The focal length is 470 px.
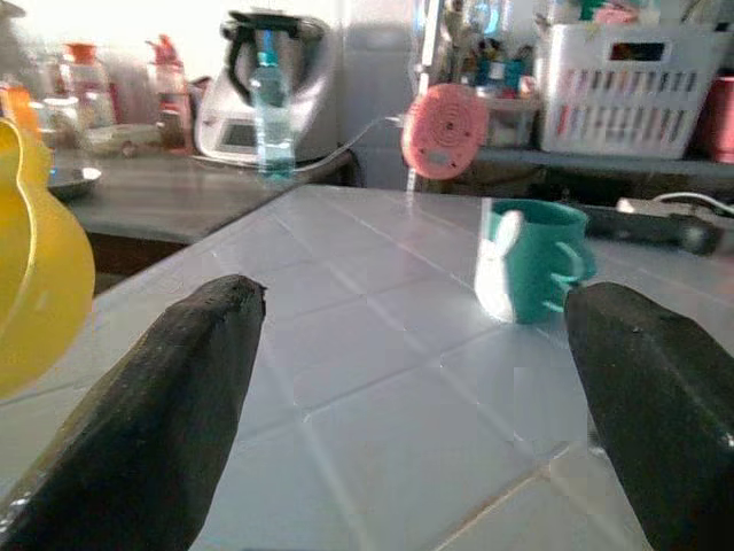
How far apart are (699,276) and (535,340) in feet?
0.914

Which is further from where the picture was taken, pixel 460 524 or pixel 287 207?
pixel 287 207

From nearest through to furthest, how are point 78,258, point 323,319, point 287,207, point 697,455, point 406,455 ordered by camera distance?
point 697,455, point 78,258, point 406,455, point 323,319, point 287,207

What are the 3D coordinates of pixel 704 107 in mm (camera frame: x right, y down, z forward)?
(544, -257, 731)

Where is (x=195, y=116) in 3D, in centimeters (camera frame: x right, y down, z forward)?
(-43.7, -39.7, 120.5)

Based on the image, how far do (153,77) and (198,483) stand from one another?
123.8cm

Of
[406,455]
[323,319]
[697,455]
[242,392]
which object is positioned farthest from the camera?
[323,319]

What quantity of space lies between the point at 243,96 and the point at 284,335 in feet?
2.480

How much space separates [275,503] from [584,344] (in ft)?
0.607

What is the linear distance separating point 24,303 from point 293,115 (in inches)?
34.36

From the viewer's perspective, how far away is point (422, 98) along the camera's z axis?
2.420 feet

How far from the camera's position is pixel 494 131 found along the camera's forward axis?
80.5cm

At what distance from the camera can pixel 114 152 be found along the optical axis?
3.552ft

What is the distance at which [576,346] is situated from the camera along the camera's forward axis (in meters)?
0.098

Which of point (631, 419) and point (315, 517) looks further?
point (315, 517)

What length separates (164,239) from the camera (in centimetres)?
61.9

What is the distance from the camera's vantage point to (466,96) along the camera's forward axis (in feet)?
2.445

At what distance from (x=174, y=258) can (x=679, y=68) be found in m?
0.746

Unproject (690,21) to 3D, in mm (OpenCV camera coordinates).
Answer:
(464, -350, 652)

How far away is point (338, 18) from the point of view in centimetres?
109.3

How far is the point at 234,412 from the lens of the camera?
0.085m

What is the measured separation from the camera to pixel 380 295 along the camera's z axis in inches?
17.29
